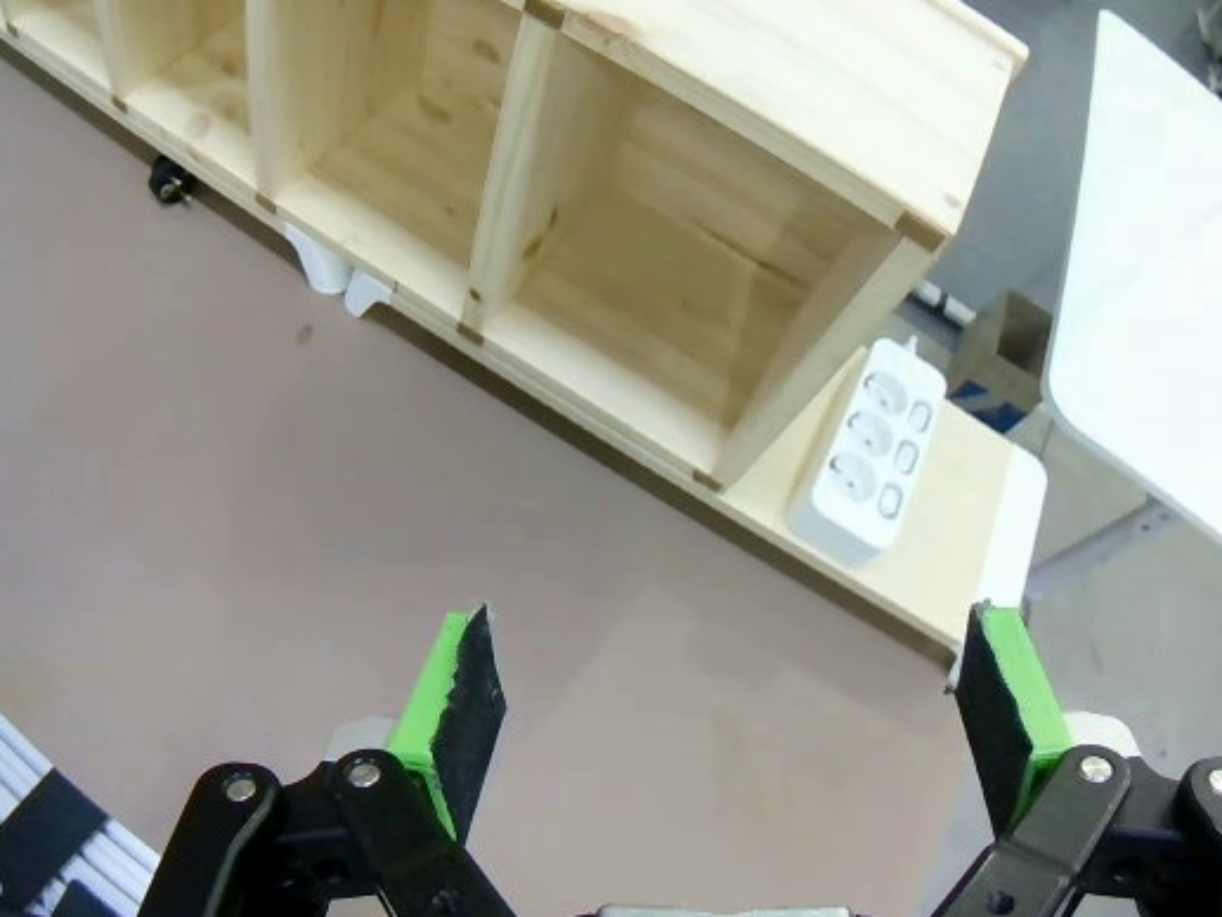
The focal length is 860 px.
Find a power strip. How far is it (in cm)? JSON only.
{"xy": [878, 457], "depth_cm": 60.1}
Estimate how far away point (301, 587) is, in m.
0.505
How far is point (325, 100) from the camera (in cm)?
54.2
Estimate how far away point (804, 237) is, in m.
0.627
